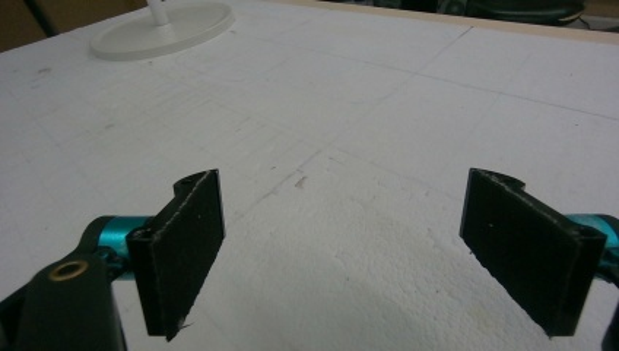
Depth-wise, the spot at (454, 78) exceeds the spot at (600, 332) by 152mm.
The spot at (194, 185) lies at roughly 87mm from the camera.
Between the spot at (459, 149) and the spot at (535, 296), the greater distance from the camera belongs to the spot at (459, 149).
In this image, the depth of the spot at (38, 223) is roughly 201mm.
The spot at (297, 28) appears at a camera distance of 418mm.
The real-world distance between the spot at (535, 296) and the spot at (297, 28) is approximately 416mm.
